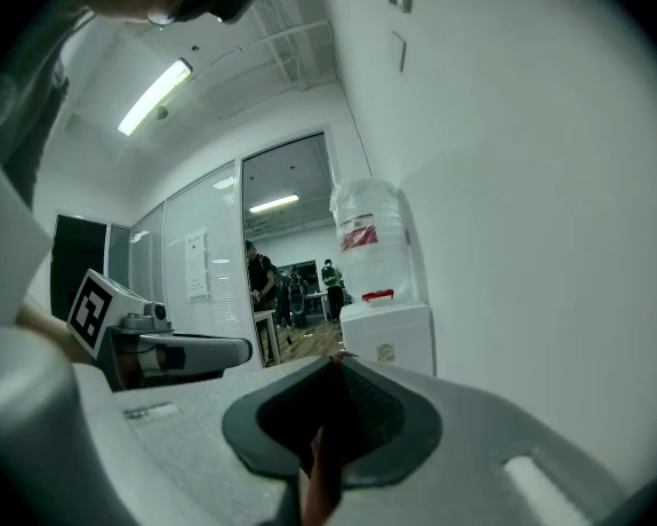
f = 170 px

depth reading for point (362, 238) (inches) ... 21.6
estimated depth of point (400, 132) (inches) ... 17.3
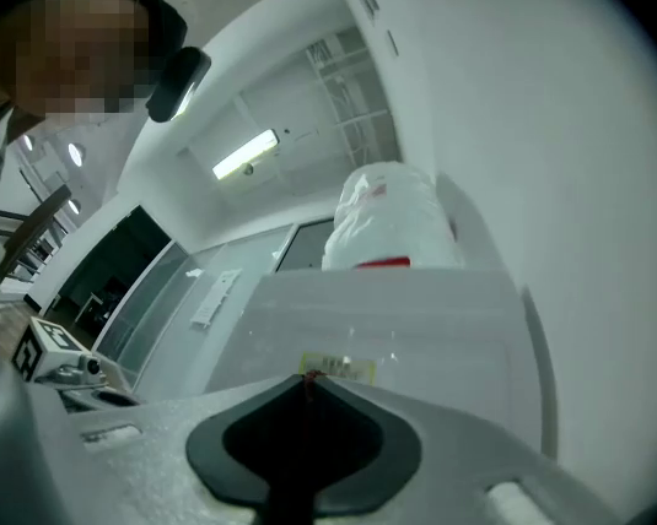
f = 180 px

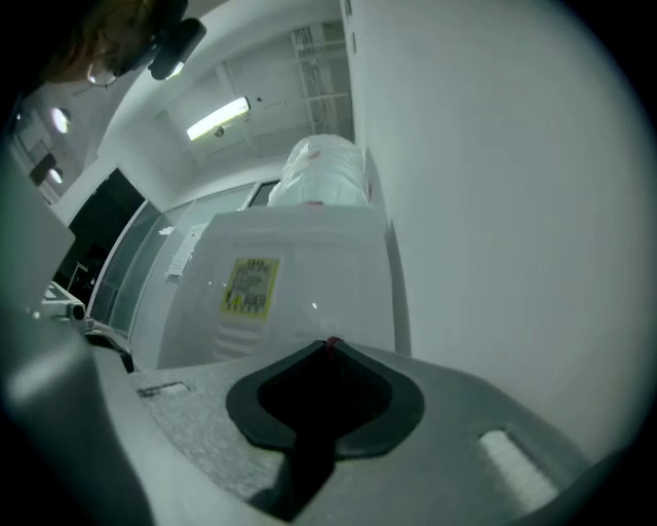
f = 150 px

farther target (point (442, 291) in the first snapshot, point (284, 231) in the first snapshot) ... point (284, 231) in the first snapshot
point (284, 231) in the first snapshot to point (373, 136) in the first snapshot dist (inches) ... 138.2
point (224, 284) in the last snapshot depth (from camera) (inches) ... 6.2
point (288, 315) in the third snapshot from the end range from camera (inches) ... 154.8
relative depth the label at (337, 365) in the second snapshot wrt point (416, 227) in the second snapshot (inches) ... -5.7
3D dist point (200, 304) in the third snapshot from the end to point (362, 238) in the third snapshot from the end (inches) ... 70.0
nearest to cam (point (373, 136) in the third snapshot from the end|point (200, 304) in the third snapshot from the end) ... point (373, 136) in the third snapshot from the end
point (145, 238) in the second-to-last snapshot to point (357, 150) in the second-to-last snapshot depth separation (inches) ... 47.7
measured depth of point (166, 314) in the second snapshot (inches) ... 70.4
